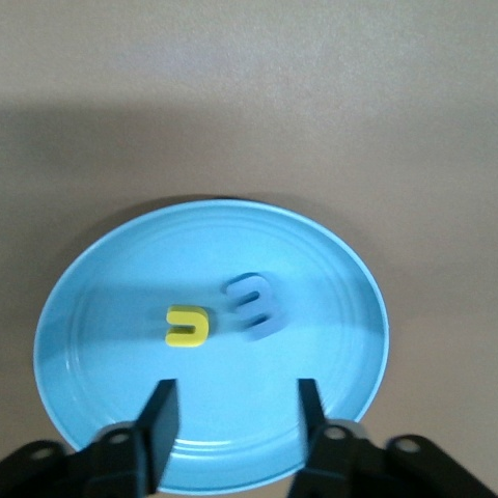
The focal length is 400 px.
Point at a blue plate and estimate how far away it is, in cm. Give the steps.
Pixel: (317, 326)
Edge pixels: (66, 271), (361, 416)
Apparent span = √((361 − 66)² + (416 − 271)²) = 329 px
True span ≈ 19.4 cm
Depth = focal length × true span ÷ apparent span = 400 × 19.4 ÷ 329 = 23.6 cm
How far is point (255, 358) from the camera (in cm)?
25.1
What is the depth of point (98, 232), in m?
0.21
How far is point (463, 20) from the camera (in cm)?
20.2
